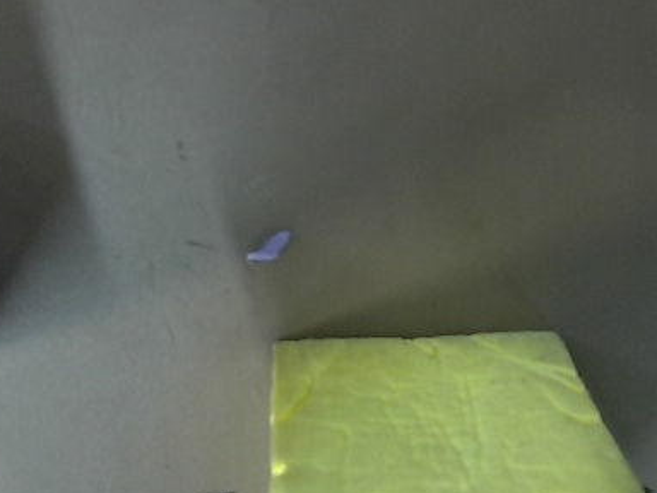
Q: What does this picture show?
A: It shows a yellow-green, block-like object with a creased surface and a small purple piece on a plain grey surface.
Q: What's the distance to the block near x=454, y=488 from the camera position? Measure in metres. Return JSON.
A: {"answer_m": 0.120}
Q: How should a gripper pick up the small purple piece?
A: Close the fingertips slowly and lightly around it, right down at the surface.
Q: Can you measure the block near x=454, y=488 to the surface at x=654, y=463? Measure in metres. Return JSON.
A: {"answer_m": 0.086}
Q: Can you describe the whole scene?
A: A plain grey surface with a few faint dark marks fills most of the view, with soft shadows across it. A yellow-green object with a wrinkled top sits at the bottom, partly cut off by the edge of the photo. A small purple scrap lies on the surface near the middle.
Q: distance between the surface at x=392, y=146 and the surface at x=497, y=190? Measure in metres. Return JSON.
A: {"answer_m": 0.023}
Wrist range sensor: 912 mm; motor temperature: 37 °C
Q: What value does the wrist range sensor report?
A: The wrist range sensor reports 912 mm.
